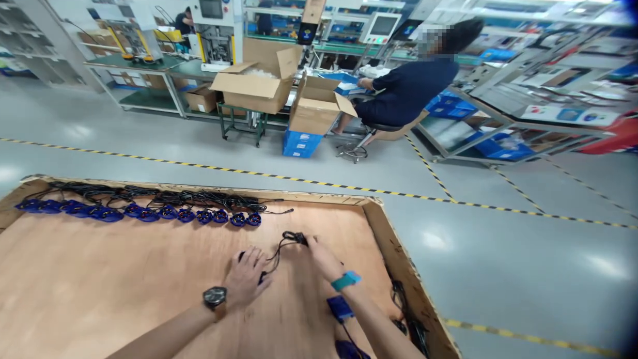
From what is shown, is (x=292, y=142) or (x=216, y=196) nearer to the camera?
(x=216, y=196)

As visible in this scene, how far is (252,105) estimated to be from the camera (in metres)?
1.32

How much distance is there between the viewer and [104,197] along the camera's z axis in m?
0.35

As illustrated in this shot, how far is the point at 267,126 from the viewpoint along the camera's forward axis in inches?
80.68

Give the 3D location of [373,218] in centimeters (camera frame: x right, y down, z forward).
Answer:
(18.0, 18.6, 70.9)

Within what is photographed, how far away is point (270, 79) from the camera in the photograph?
1.38m

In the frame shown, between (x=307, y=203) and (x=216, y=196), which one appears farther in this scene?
(x=307, y=203)

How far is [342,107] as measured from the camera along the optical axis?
5.220 ft

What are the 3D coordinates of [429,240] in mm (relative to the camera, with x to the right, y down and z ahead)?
(929, 741, 1966)

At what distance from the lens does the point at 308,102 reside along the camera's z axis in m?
1.50

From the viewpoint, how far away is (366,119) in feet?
6.22

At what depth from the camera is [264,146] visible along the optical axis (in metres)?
1.95

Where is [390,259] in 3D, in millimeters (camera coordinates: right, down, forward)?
(204, 333, 628)

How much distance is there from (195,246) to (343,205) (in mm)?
557

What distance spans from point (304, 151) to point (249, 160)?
67.3 cm

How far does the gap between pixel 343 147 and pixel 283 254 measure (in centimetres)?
219.3

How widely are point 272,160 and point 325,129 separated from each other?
2.283 feet

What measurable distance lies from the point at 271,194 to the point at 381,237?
41.8cm

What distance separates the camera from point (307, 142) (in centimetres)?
186.1

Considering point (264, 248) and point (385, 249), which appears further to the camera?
point (385, 249)

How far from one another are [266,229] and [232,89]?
4.716 ft
